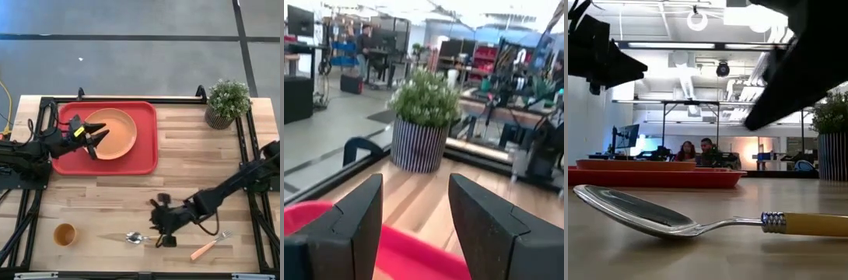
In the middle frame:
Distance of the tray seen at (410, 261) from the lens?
345 mm or so.
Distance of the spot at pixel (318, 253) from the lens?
35 mm or so.
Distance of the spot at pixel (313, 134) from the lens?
2842 mm or so.
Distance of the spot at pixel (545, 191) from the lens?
626 mm or so.
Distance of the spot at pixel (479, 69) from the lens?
4960 mm or so.
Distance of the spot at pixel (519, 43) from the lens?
2628 mm or so.
